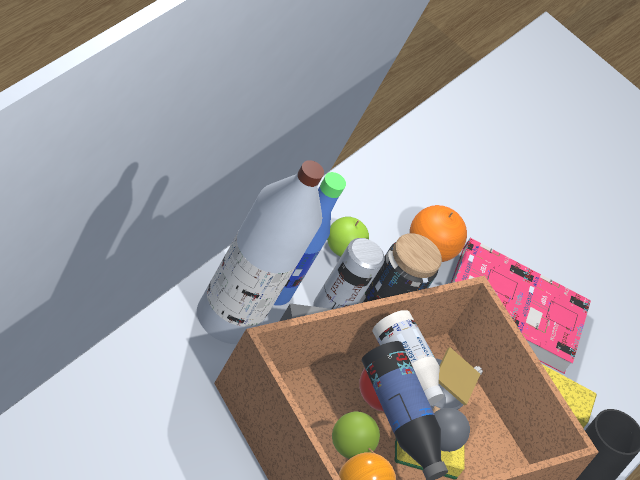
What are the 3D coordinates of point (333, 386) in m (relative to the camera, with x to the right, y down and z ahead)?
(0.018, 0.197, 2.981)

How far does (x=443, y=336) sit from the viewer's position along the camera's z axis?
3120 mm

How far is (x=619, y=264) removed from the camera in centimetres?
336.3

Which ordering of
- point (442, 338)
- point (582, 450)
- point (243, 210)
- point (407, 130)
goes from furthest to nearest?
point (243, 210), point (407, 130), point (442, 338), point (582, 450)

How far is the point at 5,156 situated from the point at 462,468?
2.428 ft

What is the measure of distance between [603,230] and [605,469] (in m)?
0.527

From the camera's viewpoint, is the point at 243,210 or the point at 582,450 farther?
the point at 243,210

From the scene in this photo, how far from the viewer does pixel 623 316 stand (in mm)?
3293

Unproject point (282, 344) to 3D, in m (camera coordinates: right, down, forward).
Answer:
(-0.049, 0.136, 2.890)

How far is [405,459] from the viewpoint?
293.0cm

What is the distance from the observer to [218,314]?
2.931 meters

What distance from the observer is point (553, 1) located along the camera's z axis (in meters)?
5.065

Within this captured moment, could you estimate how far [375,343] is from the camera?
3033 mm

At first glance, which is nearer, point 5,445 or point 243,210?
point 5,445

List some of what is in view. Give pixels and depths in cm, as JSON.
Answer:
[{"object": "bottle", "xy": [406, 406], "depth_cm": 282.4}, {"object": "ball", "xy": [452, 428], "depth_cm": 285.5}]

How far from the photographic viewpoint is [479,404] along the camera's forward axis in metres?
3.063

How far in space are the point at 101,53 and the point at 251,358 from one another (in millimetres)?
435

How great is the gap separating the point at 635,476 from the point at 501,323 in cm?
127.8
